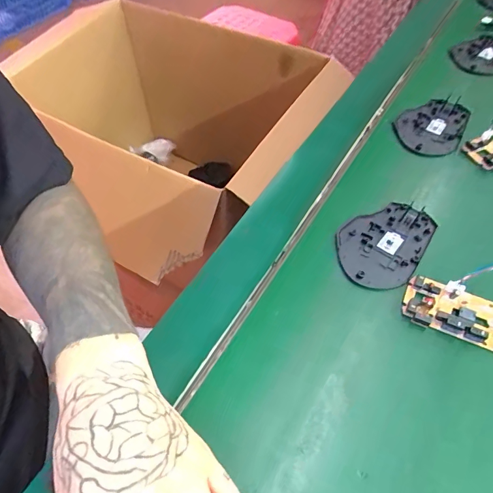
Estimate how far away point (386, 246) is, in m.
0.36
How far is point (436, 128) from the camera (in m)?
0.45
